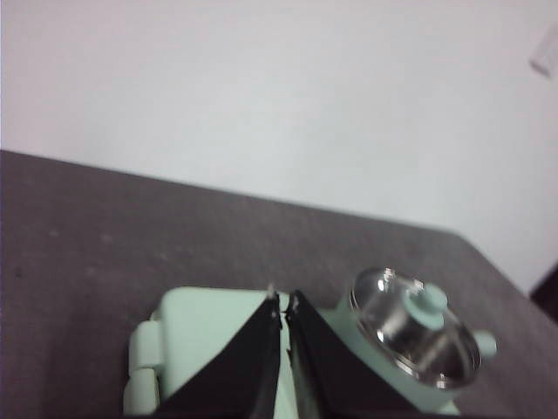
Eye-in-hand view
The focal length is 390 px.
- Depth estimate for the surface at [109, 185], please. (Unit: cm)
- 66.2 centimeters.
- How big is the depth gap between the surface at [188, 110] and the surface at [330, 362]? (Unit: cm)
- 61.4 centimeters.
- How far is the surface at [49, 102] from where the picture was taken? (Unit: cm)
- 61.3 centimeters.
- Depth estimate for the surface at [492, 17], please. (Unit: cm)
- 78.1 centimeters.
